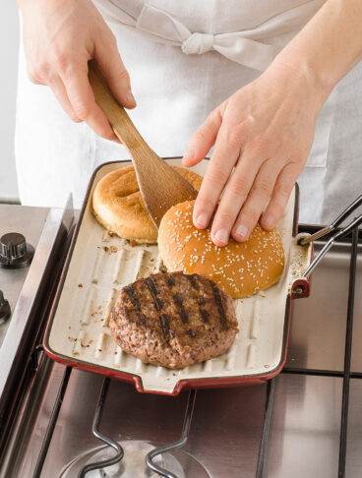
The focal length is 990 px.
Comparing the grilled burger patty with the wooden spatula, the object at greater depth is the wooden spatula.
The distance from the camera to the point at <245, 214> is 35.7 inches.
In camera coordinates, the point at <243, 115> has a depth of 37.2 inches.
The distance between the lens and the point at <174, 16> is 42.5 inches.
